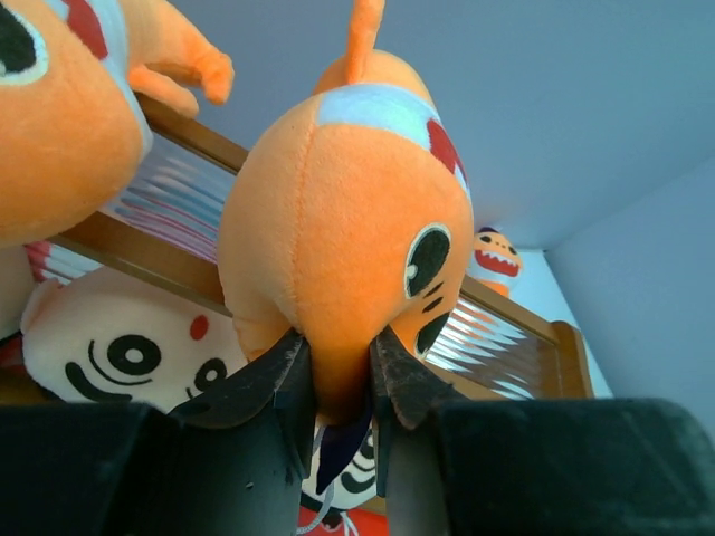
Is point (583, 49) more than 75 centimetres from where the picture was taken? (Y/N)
N

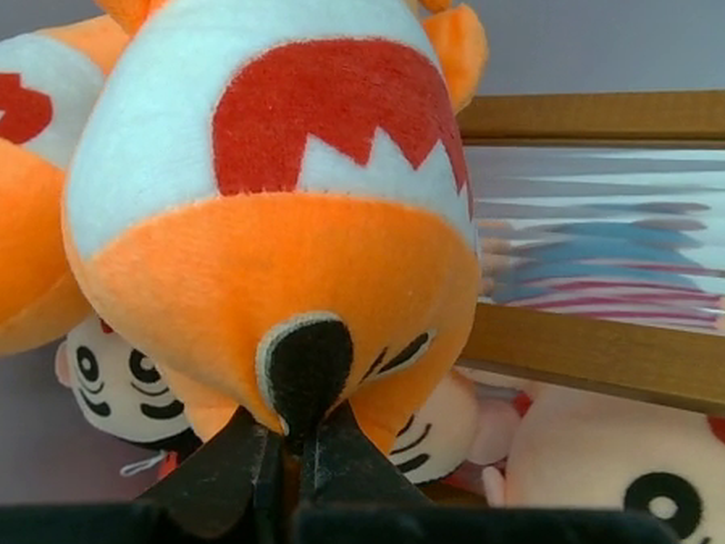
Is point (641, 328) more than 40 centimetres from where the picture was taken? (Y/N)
N

